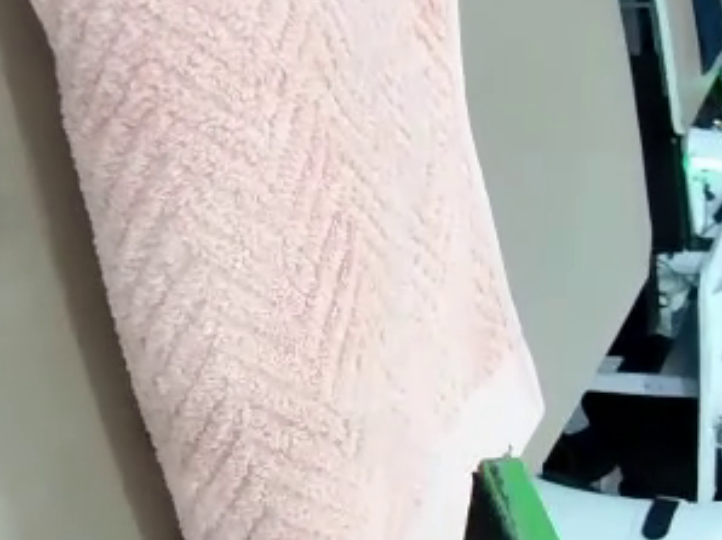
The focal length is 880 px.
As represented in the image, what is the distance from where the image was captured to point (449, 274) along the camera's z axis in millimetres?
314

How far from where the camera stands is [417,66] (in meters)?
0.295

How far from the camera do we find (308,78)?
0.778 feet

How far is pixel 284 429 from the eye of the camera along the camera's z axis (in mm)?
229

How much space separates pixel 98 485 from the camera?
0.815 feet

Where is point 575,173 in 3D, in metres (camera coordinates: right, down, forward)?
(0.160, -0.070, 0.640)

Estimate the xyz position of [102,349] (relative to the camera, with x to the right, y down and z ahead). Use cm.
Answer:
(-7.5, 2.4, 25.0)

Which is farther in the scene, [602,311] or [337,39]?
[602,311]

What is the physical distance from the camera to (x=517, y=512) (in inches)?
5.37

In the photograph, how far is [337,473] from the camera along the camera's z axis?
0.793ft

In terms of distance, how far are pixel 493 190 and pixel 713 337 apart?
4.770 ft

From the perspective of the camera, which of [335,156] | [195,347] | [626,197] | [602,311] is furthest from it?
[626,197]

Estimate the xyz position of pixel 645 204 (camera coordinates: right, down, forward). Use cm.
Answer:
(28.3, -6.2, 84.0)

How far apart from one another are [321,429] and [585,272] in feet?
1.515

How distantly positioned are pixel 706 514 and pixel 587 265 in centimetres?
26.9

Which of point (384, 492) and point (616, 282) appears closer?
point (384, 492)

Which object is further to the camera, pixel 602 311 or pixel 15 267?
pixel 602 311

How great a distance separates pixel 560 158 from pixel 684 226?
1188 millimetres

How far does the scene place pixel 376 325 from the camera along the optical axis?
0.262 metres

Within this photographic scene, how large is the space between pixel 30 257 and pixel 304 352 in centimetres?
7.9

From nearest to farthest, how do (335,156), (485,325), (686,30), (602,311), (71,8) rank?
(71,8)
(335,156)
(485,325)
(602,311)
(686,30)

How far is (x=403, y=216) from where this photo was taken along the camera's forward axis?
0.280 meters

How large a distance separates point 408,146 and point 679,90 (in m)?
1.473
